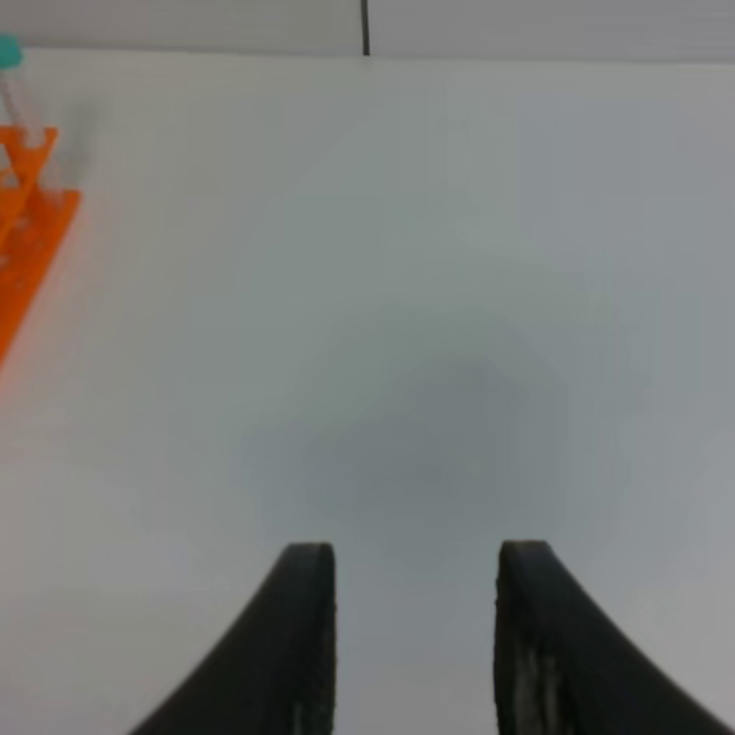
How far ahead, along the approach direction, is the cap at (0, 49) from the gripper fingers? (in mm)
384 millimeters

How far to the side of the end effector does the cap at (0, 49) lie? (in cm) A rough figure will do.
left: 19 centimeters

